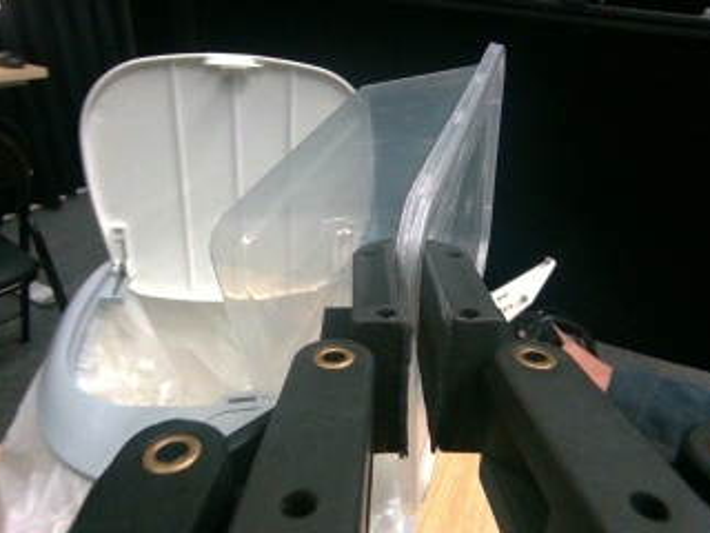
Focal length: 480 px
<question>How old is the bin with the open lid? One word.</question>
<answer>Unknown</answer>
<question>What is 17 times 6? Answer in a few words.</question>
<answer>It is 102</answer>
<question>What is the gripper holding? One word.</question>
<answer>Container</answer>
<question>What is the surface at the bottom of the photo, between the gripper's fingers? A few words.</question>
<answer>A light wooden tabletop</answer>
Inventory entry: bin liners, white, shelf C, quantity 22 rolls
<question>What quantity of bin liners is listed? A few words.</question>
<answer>22 rolls</answer>
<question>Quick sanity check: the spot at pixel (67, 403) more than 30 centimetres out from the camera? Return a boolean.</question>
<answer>false</answer>
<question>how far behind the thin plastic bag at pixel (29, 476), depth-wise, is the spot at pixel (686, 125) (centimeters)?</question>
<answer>83.9</answer>
